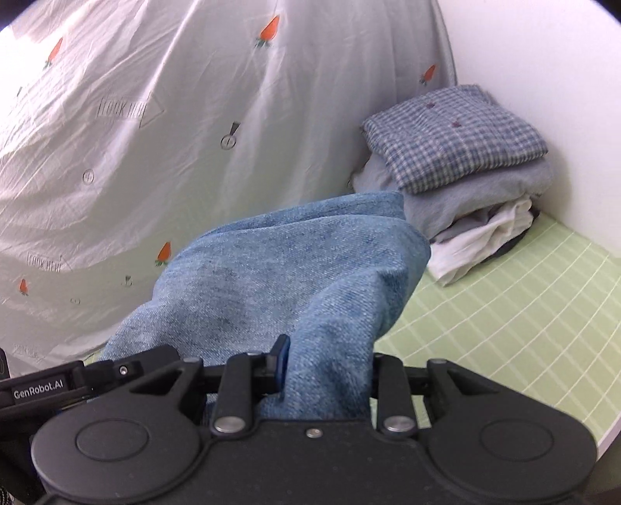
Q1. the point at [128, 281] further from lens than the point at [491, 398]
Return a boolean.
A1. true

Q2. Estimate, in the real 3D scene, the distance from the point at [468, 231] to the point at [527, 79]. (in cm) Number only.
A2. 33

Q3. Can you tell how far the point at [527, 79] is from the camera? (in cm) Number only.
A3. 33

